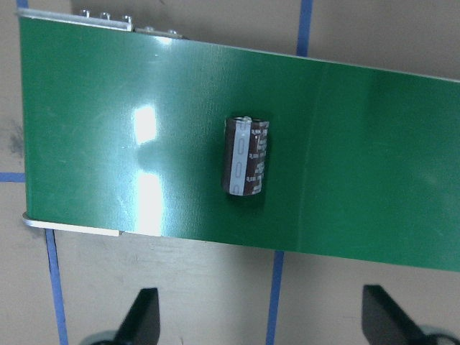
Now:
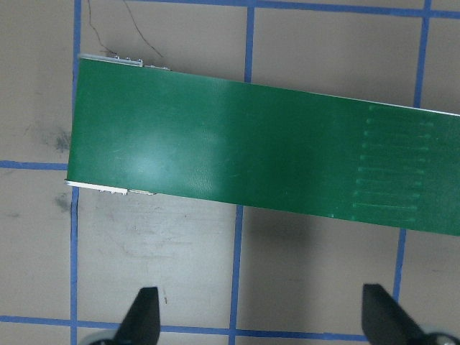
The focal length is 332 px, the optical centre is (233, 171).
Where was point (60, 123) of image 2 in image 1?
[13, 115]
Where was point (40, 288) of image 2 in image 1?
[19, 328]
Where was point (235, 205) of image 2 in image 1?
hidden
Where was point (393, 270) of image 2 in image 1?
out of view
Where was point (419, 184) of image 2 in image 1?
out of view
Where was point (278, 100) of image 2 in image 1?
[364, 89]
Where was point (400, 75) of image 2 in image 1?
out of view
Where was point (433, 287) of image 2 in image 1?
out of view
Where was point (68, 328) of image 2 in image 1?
out of view
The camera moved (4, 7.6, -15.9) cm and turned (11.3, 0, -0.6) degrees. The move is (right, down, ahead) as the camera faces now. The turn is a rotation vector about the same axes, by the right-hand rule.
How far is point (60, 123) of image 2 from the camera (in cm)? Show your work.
In image 1: (13, 115)
Lens distortion: small
With the camera's turn undone = (13, 115) rotated by (-11.3, 0, 0.6) degrees = (16, 179)
Shift in y = 179 - 123 = 56 px
Pixels from centre = 179 - 171 = 8 px
Depth = (focal length * move down - pixels from centre * move ahead) / shift = (332 * 7.6 - 8 * (-15.9)) / 56 = (2523.2 - (-127.2)) / 56 = 2650.4 / 56 = 47.3 cm
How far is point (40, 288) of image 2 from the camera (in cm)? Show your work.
In image 1: (19, 328)
Lens distortion: small
With the camera's turn undone = (19, 328) rotated by (-11.3, 0, 0.6) degrees = (-10, 415)
Shift in y = 415 - 288 = 127 px
Pixels from centre = 415 - 171 = 244 px
Depth = (focal length * move down - pixels from centre * move ahead) / shift = (332 * 7.6 - 244 * (-15.9)) / 127 = (2523.2 - (-3879.6)) / 127 = 6402.8 / 127 = 50.4 cm
